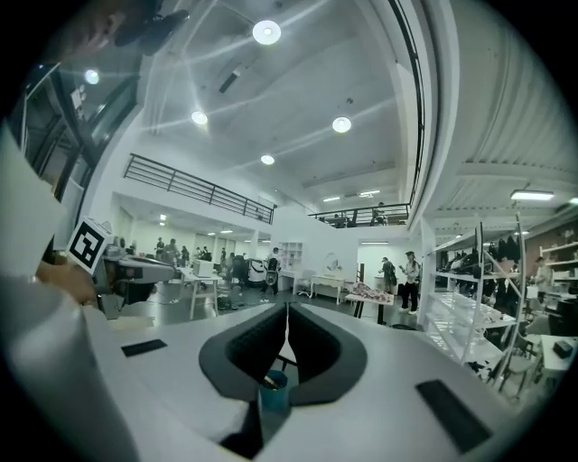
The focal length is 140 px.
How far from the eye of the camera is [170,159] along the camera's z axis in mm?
3572

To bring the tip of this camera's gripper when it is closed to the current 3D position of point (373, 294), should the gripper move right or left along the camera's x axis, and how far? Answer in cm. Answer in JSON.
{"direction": "right", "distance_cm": 138.1}

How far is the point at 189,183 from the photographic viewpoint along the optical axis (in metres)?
4.210

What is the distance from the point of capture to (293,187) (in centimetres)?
865.2

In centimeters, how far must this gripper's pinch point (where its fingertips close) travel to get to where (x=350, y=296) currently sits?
236.5

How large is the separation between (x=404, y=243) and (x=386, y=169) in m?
4.035

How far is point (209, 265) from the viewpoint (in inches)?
91.97

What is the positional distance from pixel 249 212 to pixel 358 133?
5837 mm

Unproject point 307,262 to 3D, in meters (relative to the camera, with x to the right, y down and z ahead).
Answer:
(0.735, 1.016, 5.217)

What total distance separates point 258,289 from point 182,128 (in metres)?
6.593

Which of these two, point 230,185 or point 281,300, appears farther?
point 230,185

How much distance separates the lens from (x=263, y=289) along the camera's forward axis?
4755 millimetres

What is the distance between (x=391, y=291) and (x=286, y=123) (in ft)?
27.601

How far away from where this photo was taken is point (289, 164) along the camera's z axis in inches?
275.23

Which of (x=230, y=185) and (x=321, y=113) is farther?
(x=230, y=185)

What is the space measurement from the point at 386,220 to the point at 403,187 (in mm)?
2631

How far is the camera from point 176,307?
2.189m

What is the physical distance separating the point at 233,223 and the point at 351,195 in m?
8.007

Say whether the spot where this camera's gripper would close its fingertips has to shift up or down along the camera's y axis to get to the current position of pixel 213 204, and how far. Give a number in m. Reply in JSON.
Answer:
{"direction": "up", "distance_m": 1.277}

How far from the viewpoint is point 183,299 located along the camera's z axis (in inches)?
106.25

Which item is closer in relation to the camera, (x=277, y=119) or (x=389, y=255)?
(x=277, y=119)

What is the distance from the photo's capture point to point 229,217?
5.299 meters

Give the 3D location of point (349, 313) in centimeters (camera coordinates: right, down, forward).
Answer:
(158.2, 200.2, 307.9)

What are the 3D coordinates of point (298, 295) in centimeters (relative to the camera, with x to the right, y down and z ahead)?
(35.4, 212.5, 464.3)

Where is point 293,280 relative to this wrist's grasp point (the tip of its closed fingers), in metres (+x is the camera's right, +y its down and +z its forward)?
(0.196, 1.805, 5.475)
